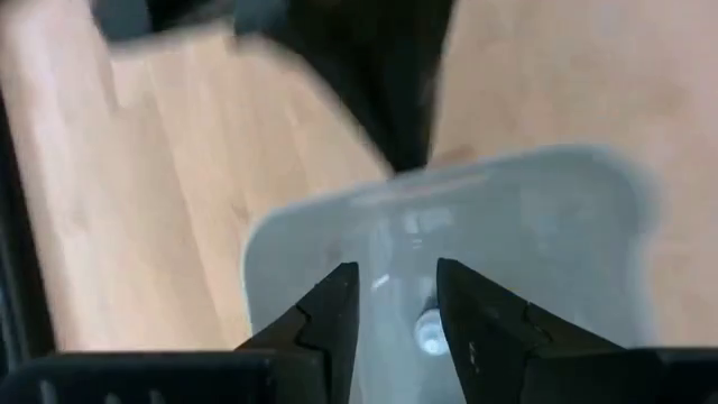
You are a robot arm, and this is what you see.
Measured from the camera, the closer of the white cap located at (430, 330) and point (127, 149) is the white cap located at (430, 330).
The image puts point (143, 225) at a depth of 10.6 in.
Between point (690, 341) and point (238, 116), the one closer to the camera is point (690, 341).
